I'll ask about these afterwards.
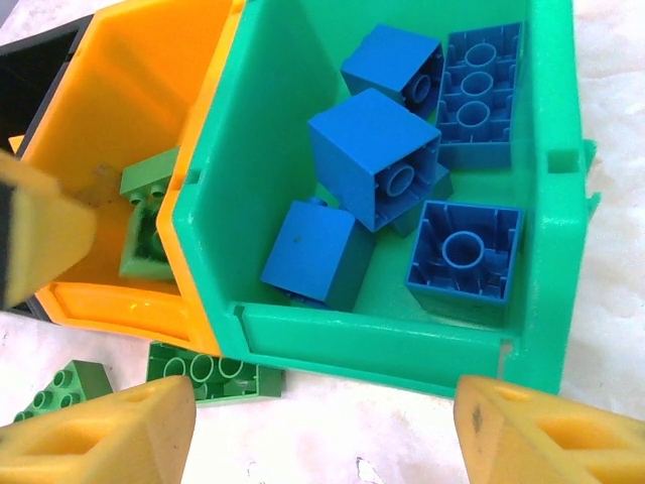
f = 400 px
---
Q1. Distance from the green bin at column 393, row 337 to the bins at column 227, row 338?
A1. Around 66 mm, point to point.

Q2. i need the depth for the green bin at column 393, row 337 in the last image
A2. It's 124 mm away.

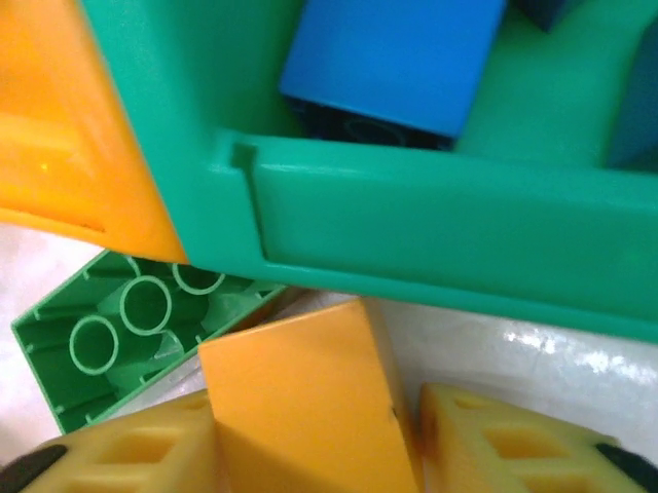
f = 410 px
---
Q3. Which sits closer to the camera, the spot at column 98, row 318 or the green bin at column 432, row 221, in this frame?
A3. the green bin at column 432, row 221

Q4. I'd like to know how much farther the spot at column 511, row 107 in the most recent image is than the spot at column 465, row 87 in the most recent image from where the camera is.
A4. 28 mm farther.

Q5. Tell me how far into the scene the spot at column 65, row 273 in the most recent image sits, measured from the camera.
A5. Approximately 119 mm.

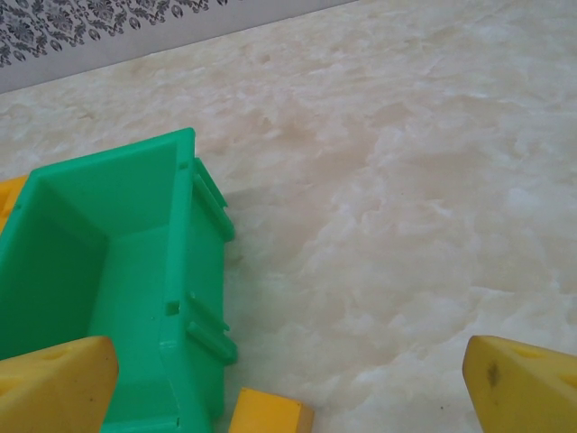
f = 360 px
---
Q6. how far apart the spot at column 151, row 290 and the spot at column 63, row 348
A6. 178 mm or so.

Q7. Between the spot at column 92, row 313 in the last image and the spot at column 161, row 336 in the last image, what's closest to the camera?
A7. The spot at column 161, row 336 in the last image is in front.

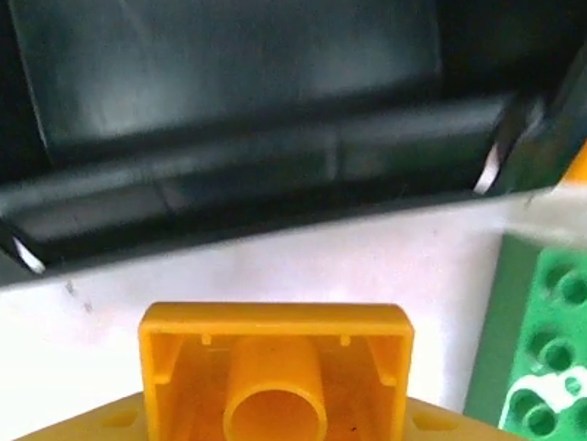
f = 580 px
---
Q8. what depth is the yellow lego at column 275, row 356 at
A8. 74 mm, roughly.

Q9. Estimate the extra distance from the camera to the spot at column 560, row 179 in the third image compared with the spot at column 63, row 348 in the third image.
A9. About 147 mm further away.

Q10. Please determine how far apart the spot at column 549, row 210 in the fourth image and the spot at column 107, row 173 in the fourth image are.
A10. Just about 112 mm.

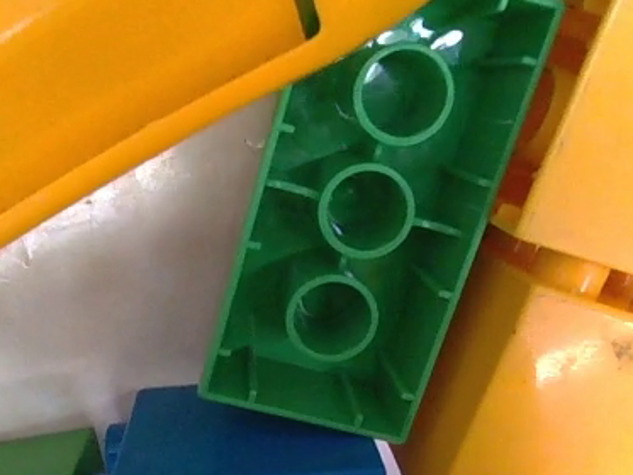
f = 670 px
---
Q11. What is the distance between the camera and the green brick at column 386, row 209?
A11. Roughly 96 mm.

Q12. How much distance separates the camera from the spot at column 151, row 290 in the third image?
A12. I'd estimate 253 mm.

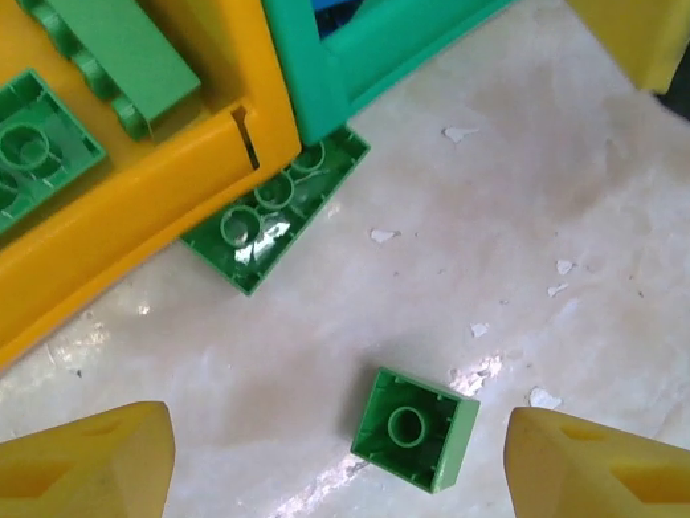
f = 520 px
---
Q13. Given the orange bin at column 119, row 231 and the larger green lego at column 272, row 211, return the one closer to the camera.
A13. The orange bin is nearer the lens.

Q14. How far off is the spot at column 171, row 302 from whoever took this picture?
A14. It's 176 mm away.

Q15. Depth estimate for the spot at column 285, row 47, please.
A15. It's 130 mm away.

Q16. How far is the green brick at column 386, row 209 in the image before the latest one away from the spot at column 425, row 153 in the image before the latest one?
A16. It comes to 10 mm.

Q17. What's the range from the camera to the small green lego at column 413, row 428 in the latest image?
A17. Depth: 184 mm.

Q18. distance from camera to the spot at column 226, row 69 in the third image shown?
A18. Approximately 410 mm.

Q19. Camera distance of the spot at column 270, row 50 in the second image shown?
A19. About 66 mm.

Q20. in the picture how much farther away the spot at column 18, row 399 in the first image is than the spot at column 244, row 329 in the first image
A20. Looks like 106 mm.

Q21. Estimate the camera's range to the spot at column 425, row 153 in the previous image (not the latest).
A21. Approximately 99 mm.

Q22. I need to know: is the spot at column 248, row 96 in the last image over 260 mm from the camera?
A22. no

